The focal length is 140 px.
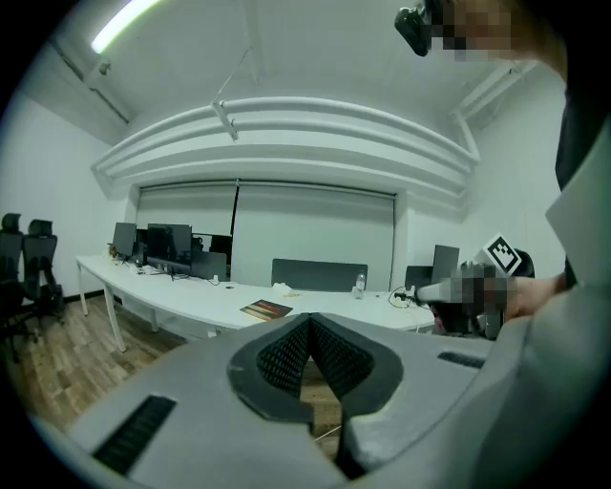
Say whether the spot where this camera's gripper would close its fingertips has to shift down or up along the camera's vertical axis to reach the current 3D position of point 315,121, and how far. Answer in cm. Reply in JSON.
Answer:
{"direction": "up", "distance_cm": 96.6}

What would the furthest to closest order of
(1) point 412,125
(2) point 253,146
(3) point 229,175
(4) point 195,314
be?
(3) point 229,175 → (2) point 253,146 → (1) point 412,125 → (4) point 195,314

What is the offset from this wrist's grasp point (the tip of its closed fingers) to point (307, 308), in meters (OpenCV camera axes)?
(0.000, 0.341, 0.725)

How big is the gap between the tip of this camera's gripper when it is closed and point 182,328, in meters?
1.04

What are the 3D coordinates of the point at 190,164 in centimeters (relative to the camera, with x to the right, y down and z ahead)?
(-132.5, -90.0, 126.2)

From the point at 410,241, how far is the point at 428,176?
80.5 cm

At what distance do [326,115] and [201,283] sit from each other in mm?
1923

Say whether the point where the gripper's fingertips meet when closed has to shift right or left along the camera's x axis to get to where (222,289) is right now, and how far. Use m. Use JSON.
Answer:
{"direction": "left", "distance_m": 0.638}

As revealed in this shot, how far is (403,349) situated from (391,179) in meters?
1.64

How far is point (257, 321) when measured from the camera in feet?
2.05

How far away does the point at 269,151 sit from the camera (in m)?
1.24

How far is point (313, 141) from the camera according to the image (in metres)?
1.16

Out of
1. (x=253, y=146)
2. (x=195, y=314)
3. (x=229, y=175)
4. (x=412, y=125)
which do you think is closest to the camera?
(x=195, y=314)

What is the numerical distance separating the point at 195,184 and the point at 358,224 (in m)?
1.95

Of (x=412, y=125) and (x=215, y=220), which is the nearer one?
(x=412, y=125)

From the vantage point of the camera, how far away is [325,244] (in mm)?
1444

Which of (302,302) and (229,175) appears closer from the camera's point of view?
(302,302)

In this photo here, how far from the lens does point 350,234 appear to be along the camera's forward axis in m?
1.46

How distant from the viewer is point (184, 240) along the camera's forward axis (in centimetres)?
97.2

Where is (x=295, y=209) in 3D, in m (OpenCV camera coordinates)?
(-0.113, -0.346, 1.449)

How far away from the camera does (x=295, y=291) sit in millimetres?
1120

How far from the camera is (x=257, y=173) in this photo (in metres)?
1.30

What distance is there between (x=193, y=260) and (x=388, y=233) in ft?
6.51

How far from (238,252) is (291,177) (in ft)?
3.10

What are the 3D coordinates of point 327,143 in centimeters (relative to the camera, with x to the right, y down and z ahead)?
(19.6, -91.4, 116.1)

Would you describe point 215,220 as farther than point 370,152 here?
Yes

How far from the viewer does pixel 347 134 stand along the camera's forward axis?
0.94 meters
